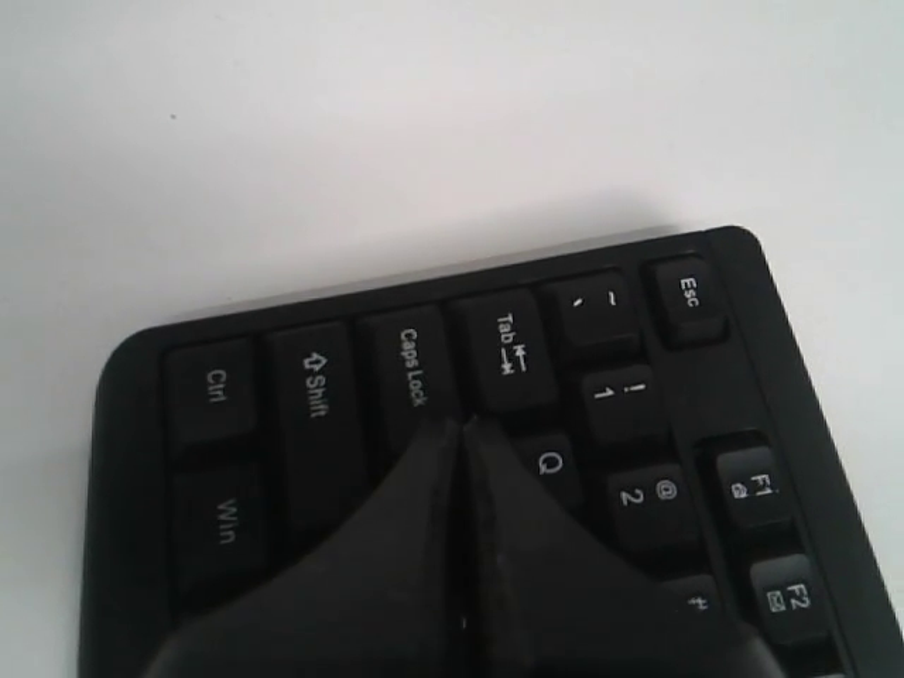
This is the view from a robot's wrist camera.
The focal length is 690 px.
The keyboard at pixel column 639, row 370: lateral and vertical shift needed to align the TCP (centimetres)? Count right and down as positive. [3.4, -1.6]
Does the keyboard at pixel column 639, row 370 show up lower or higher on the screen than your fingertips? Higher
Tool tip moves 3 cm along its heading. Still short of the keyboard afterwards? No
